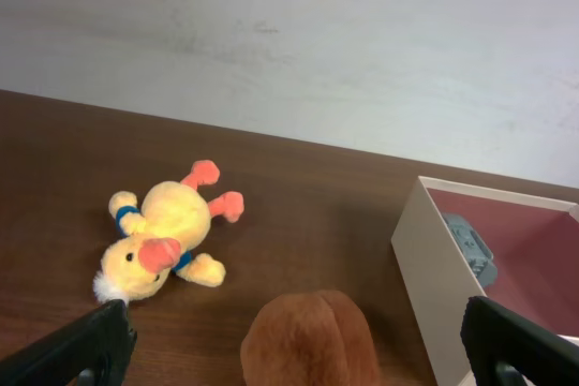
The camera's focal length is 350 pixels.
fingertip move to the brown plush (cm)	right: 0.4, down: 8.5, forward: 6.2
